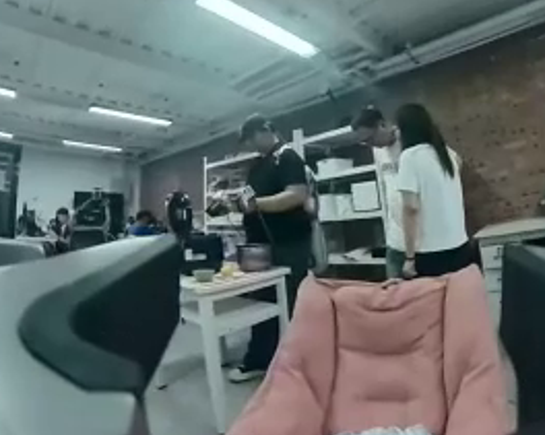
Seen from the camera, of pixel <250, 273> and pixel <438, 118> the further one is pixel <438, 118>.
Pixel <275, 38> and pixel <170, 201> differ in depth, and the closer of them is pixel <170, 201>.
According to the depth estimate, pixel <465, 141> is 2.59m from the camera.
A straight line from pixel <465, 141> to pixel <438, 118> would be 0.37m long.
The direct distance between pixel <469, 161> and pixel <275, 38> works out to 2.17m.
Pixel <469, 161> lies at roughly 2.60m from the camera.
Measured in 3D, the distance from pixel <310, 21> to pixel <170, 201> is 2.05m.
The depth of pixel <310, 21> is 2.48m.
